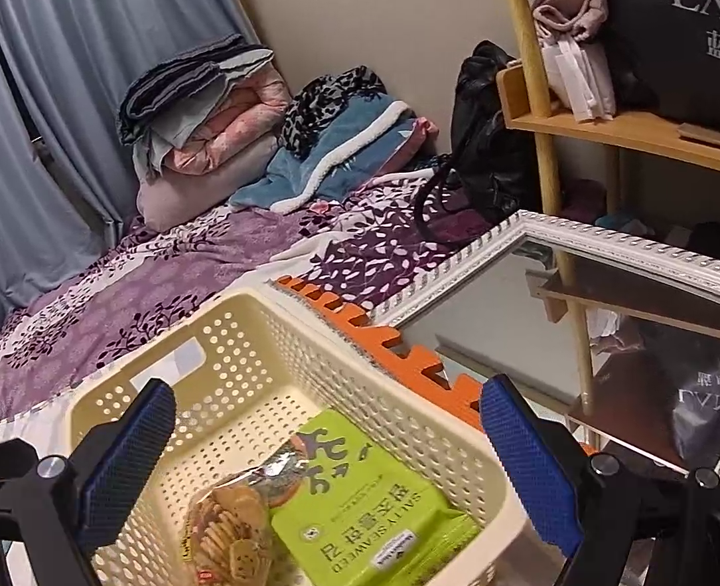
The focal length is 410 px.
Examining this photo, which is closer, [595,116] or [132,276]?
[595,116]

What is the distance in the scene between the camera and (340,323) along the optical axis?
425 millimetres

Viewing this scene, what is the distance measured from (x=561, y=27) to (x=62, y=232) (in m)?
1.603

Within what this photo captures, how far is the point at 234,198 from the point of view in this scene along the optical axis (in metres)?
1.178

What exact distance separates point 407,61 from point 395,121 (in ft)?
0.566

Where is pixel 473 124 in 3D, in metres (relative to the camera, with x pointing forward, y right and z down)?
(0.640, 0.199, -0.284)

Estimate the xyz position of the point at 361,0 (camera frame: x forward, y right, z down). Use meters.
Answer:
(0.921, 0.021, -0.803)

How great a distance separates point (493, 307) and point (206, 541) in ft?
1.084

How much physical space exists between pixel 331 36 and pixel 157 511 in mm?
1319

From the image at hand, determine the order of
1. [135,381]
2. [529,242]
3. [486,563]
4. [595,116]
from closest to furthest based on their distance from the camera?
[486,563]
[135,381]
[595,116]
[529,242]

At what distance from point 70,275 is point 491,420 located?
5.266 feet

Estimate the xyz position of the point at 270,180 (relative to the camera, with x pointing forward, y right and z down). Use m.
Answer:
(1.257, -0.286, -0.361)

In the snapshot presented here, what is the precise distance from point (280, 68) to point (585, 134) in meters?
1.465

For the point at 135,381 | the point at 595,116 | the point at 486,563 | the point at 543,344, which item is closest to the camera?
the point at 486,563

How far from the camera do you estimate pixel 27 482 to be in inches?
2.16

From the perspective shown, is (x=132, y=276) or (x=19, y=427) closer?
(x=19, y=427)

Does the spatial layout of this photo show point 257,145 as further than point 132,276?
Yes

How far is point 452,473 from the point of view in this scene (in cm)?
17.6

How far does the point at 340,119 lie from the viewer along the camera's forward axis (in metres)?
1.070

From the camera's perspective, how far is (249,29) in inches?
53.95

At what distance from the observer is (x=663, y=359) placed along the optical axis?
0.262 metres

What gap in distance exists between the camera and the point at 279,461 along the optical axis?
0.252m

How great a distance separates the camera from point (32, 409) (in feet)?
2.044
